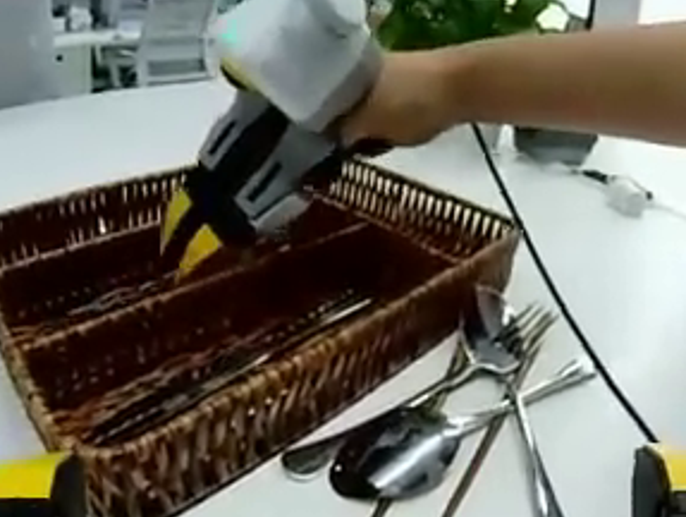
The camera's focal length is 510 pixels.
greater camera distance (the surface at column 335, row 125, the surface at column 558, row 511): the surface at column 335, row 125
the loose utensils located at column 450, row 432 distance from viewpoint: 24.2 cm
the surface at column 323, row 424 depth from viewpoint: 25.3 cm
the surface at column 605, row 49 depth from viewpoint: 23.7 cm
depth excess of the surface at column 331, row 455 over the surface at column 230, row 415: 3.9 cm
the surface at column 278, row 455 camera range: 23.1 cm
